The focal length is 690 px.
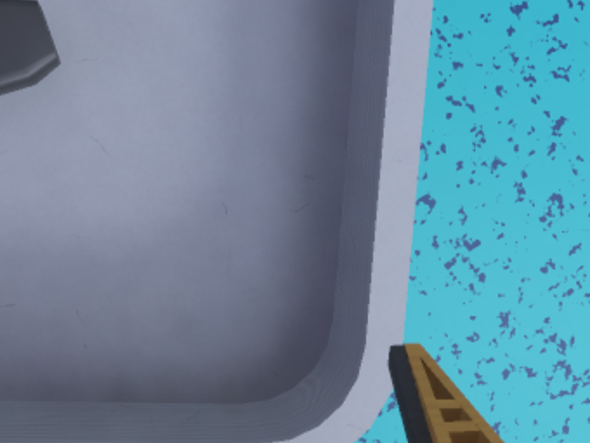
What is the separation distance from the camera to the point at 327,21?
0.147 metres

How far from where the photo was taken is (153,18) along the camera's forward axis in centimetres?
13.9

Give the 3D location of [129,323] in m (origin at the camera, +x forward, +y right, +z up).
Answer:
(0.143, -0.035, -0.021)

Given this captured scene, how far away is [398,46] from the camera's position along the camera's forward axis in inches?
5.01

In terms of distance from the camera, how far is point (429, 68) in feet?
0.512

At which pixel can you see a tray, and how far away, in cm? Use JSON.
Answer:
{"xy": [89, 198], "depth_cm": 13.9}

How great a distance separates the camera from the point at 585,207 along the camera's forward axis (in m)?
0.167

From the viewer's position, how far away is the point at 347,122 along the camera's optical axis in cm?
15.0

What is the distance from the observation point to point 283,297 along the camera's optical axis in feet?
0.491

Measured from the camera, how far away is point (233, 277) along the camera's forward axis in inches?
5.78
